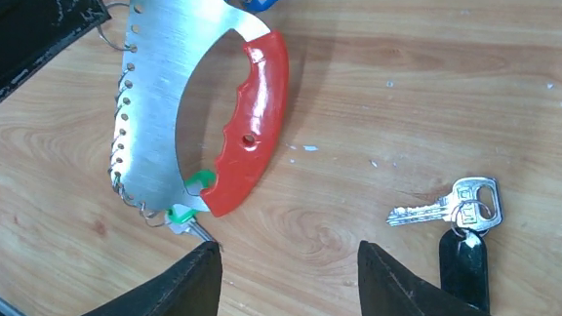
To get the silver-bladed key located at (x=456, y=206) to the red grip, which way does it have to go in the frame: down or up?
up
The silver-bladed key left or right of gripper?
right
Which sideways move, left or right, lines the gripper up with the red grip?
left
